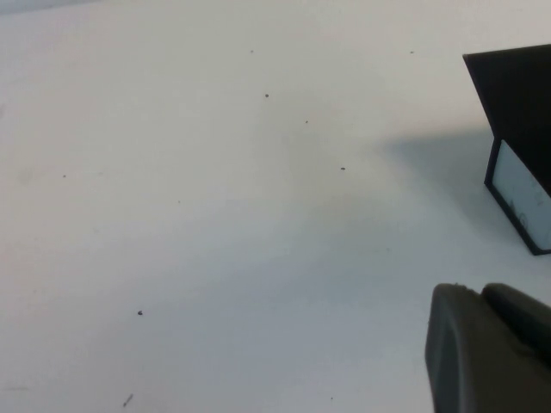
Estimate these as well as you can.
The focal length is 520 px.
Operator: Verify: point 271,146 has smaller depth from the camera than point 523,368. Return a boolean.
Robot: False
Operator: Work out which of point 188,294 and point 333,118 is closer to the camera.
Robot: Should be point 188,294.
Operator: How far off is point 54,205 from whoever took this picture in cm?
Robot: About 43.2 centimetres.
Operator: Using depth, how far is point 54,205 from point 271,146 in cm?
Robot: Estimated: 18.7 centimetres.
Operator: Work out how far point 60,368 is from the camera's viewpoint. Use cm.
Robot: Maybe 30.9 centimetres.
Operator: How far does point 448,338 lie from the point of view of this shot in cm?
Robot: Depth: 8.7 centimetres.
